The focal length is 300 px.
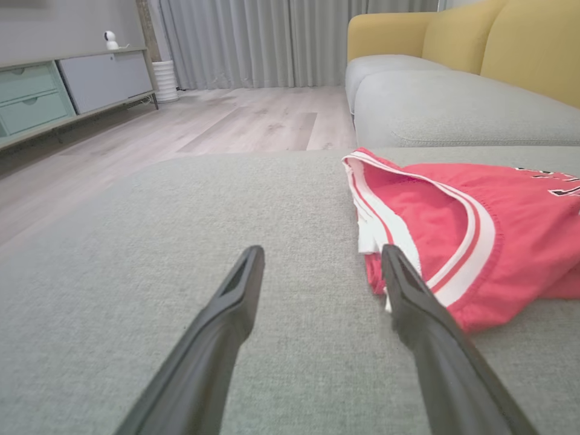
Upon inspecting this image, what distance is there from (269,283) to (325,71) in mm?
3635

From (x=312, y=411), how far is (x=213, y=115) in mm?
2533

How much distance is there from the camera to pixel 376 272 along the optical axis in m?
0.188

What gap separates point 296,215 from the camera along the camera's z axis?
27.7 centimetres

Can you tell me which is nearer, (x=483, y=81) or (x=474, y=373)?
(x=474, y=373)

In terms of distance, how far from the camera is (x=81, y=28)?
232.0 centimetres

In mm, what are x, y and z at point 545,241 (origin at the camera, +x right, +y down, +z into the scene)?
(150, 14, 156)

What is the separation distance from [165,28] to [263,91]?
1306 millimetres

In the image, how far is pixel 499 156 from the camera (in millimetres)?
352

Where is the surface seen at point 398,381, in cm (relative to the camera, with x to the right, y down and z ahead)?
(5.7, 8.7, 14.7)

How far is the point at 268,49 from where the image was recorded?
3371 millimetres

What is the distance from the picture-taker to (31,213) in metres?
1.207

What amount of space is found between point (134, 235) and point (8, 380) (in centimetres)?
13.6

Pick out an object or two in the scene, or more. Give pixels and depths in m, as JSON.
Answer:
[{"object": "TV cabinet", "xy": [25, 90], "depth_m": 1.650}]

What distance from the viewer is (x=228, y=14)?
128.38 inches

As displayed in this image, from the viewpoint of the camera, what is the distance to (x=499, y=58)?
120.9cm

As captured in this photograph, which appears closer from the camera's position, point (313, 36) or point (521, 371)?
point (521, 371)

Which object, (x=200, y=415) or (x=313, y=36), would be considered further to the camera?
(x=313, y=36)
